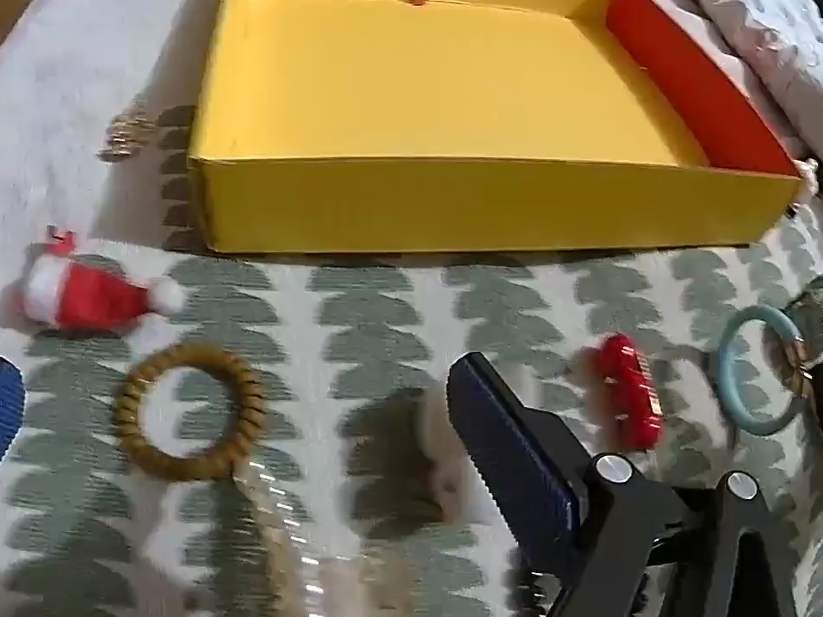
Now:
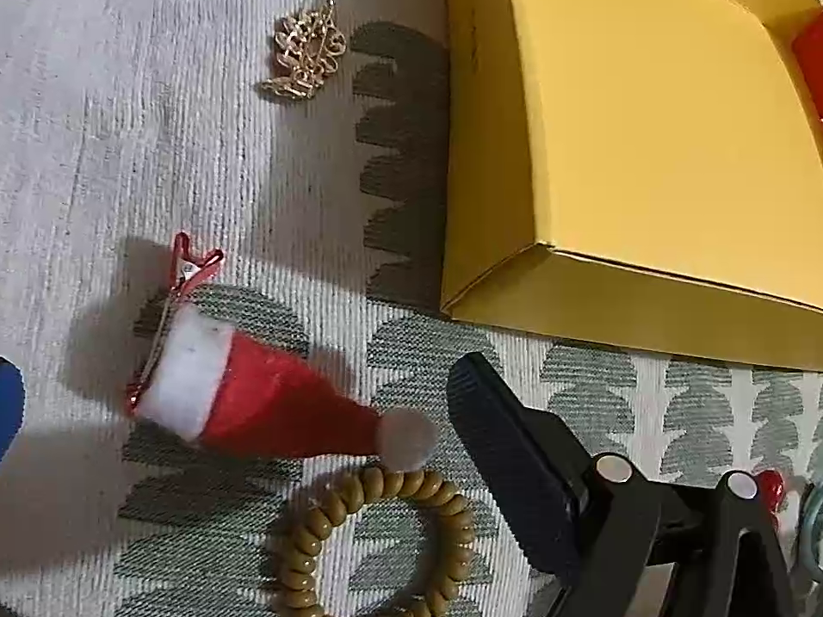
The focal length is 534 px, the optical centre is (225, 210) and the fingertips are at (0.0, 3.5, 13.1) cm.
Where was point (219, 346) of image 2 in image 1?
[60, 264]
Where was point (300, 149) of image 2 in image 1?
[124, 181]
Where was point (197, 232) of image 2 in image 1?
[61, 227]
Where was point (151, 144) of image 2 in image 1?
[43, 195]
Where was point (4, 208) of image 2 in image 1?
out of view
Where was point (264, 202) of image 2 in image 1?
[101, 210]
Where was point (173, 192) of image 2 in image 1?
[53, 215]
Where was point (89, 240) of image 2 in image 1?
[10, 249]
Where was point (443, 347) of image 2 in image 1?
[217, 272]
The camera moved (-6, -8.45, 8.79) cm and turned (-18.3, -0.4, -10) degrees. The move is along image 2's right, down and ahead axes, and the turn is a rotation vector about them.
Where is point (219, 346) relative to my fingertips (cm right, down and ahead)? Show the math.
Same point in image 1: (60, 264)
Lens distortion: small
Corrected for the turn = (60, 264) rotated by (18.3, 0.4, 10) degrees = (68, 62)
Disparity in y = 62 - 346 = -284 px
Pixels from centre = 62 - 210 = -148 px
Depth = (focal length * move down - pixels from centre * move ahead) / disparity = (534 * (-8.45) - (-148) * 8.79) / (-284) = (-4512.3 - (-1300.92)) / (-284) = -3211.38 / (-284) = 11.3 cm
Right of the camera = (x - centre x) * depth / focal length = (219 - 225) * 11.3 / 534 = -0.1 cm
Down from the camera = (y - centre y) * depth / focal length = (346 - 210) * 11.3 / 534 = 2.9 cm
Offset = (right, down, depth) - fingertips = (-0.1, 2.9, 11.3) - (0.0, 3.5, 13.1) = (-0.1, -0.6, -1.8) cm
Between the fingers? yes
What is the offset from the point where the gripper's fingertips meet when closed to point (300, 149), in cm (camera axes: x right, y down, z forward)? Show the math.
Same point in image 1: (124, 181)
Lens distortion: small
Corrected for the turn = (124, 181) rotated by (18.3, 0.4, 10) degrees = (143, -17)
Disparity in y = -17 - 149 = -166 px
Pixels from centre = -17 - 210 = -227 px
Depth = (focal length * move down - pixels from centre * move ahead) / disparity = (534 * (-8.45) - (-227) * 8.79) / (-166) = (-4512.3 - (-1995.33)) / (-166) = -2516.97 / (-166) = 15.2 cm
Right of the camera = (x - centre x) * depth / focal length = (300 - 225) * 15.2 / 534 = 2.1 cm
Down from the camera = (y - centre y) * depth / focal length = (149 - 210) * 15.2 / 534 = -1.7 cm
Offset = (right, down, depth) - fingertips = (2.1, -1.7, 15.2) - (0.0, 3.5, 13.1) = (2.1, -5.2, 2.1) cm
Between the fingers? no
